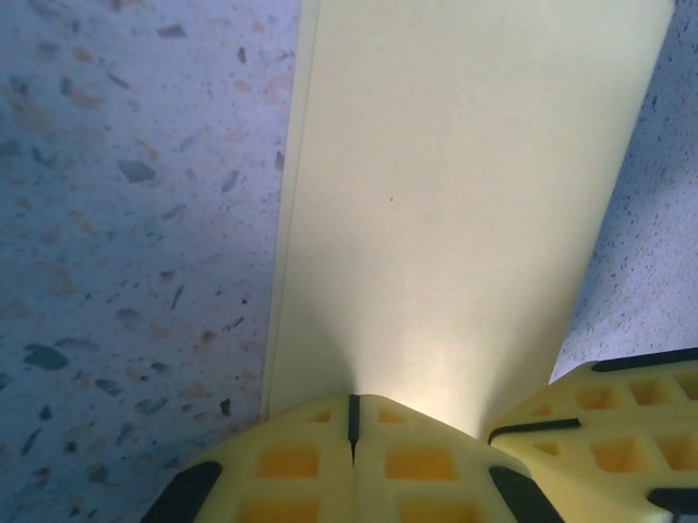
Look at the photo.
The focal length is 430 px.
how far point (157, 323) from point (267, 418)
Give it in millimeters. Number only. 31
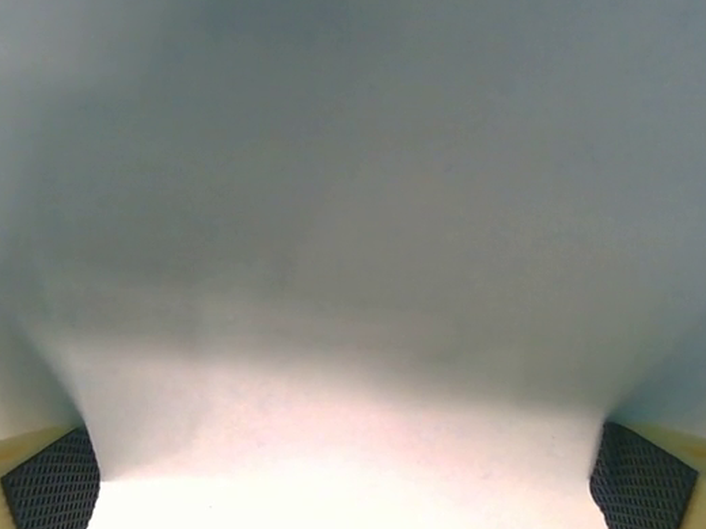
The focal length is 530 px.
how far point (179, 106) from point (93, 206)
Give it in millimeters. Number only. 19
